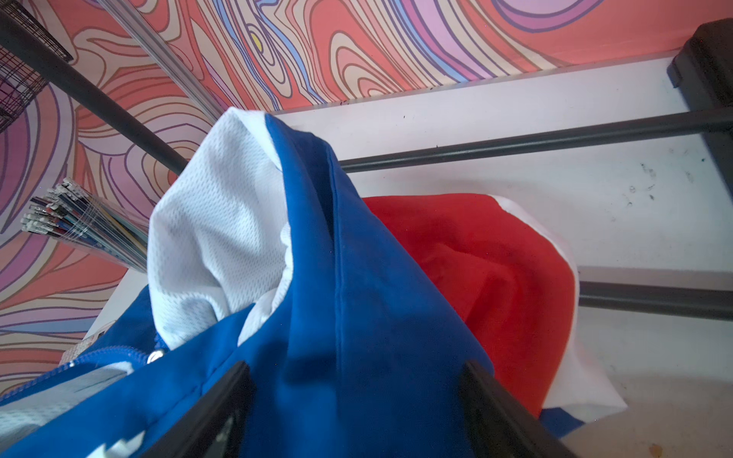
The camera is separated from the surface at column 107, row 103 by 26.8cm.
Comparing the surface at column 549, row 142 with the surface at column 441, row 114, the nearer to the camera is the surface at column 549, row 142.
Measured from the camera, the closer of the surface at column 453, row 141 and the surface at column 285, row 89 is the surface at column 453, row 141.
The surface at column 624, row 288 has a depth from the camera of 19.6cm.
Measured from the camera, the surface at column 82, row 259 is 54.5cm away.
